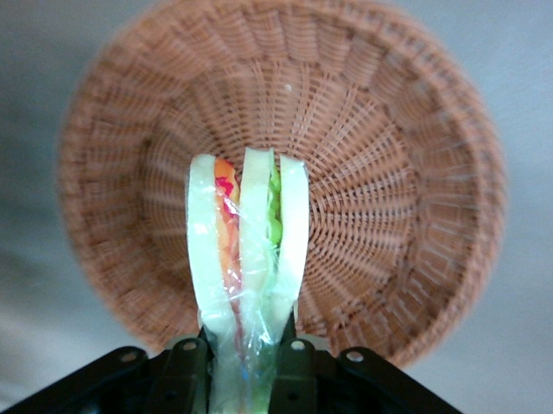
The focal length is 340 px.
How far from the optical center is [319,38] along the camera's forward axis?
0.631 feet

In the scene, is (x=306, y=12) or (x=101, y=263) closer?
(x=306, y=12)

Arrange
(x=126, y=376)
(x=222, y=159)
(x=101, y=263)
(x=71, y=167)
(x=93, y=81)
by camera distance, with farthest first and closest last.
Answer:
(x=101, y=263) → (x=71, y=167) → (x=93, y=81) → (x=222, y=159) → (x=126, y=376)

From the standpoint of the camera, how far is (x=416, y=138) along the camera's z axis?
0.713ft

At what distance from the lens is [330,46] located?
0.195 metres

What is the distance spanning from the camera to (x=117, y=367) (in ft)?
0.338

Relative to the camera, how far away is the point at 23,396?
1.323ft

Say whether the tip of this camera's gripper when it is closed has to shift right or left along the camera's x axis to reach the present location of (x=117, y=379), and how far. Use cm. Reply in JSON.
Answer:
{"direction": "left", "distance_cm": 3.6}

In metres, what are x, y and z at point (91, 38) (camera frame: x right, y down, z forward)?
(-0.136, -0.126, 0.241)

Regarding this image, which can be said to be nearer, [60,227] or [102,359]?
[102,359]

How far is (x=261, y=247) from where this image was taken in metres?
0.130

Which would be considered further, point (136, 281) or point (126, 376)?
point (136, 281)

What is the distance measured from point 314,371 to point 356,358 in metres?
0.016

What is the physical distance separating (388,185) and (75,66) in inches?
9.78

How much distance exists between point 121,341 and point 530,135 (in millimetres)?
407

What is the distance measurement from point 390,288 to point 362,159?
0.353 feet

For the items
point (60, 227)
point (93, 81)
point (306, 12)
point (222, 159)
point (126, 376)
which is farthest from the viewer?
point (60, 227)

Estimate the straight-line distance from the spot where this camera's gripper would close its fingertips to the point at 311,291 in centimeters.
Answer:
12.4

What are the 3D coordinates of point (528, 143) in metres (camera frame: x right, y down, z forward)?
(0.174, -0.048, 0.232)

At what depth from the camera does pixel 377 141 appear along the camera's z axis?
229 millimetres

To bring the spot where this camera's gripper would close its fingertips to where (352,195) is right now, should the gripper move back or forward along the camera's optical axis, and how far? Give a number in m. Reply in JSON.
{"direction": "forward", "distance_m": 0.079}

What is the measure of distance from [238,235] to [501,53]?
212mm

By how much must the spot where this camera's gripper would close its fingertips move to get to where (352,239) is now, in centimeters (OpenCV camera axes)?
(6.8, -3.1, 9.1)

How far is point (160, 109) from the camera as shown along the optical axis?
0.239m

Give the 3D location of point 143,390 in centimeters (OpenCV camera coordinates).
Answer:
(-4.3, 5.6, 10.4)

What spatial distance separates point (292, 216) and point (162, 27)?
138mm

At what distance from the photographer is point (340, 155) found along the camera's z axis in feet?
0.767
